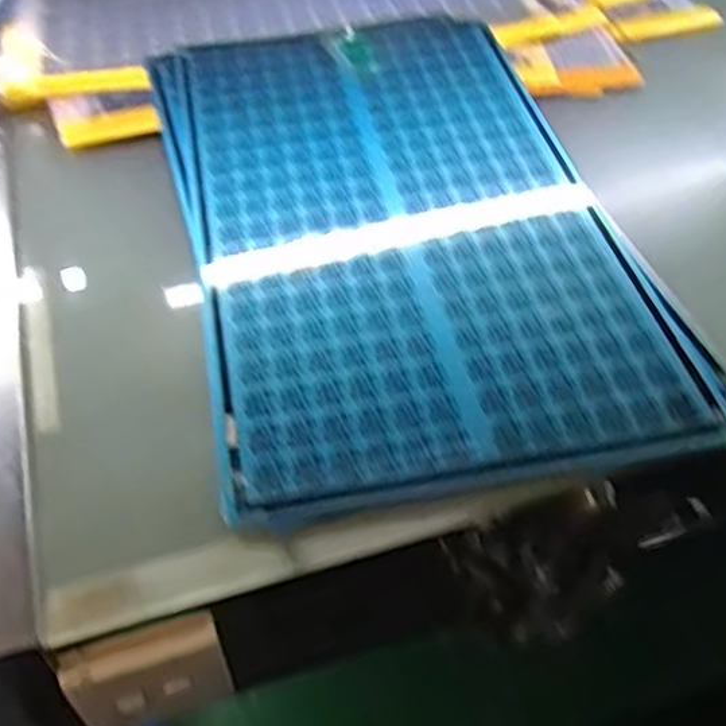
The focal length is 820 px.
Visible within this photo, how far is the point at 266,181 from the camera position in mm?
631

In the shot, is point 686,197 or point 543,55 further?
point 686,197

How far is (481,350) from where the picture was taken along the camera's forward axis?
0.532 meters

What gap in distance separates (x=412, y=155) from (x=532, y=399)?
0.255 meters

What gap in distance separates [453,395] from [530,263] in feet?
0.437

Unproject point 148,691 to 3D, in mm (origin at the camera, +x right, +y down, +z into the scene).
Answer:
(-122, 187, 470)

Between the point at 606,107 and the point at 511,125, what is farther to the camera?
the point at 606,107

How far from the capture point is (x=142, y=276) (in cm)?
87.1

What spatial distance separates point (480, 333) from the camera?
540mm

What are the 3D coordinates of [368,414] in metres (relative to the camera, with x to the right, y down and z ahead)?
(0.003, 0.031, 0.501)

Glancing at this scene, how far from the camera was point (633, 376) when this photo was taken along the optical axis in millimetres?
520

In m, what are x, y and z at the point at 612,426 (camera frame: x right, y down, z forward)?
(0.149, 0.038, 0.495)

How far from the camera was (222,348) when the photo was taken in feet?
1.748

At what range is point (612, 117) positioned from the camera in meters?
0.889

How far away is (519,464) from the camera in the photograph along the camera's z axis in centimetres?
47.6

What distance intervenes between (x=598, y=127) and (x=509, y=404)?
20.06 inches

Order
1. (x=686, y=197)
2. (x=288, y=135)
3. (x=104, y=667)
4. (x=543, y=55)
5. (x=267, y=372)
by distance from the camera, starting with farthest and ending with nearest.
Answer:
(x=686, y=197), (x=543, y=55), (x=288, y=135), (x=267, y=372), (x=104, y=667)

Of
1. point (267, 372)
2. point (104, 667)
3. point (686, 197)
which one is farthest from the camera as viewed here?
point (686, 197)

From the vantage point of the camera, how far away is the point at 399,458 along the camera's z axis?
1.572 ft

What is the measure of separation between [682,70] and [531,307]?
1.560ft

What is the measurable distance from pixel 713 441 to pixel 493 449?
0.132 metres

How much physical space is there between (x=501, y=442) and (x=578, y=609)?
0.391 feet
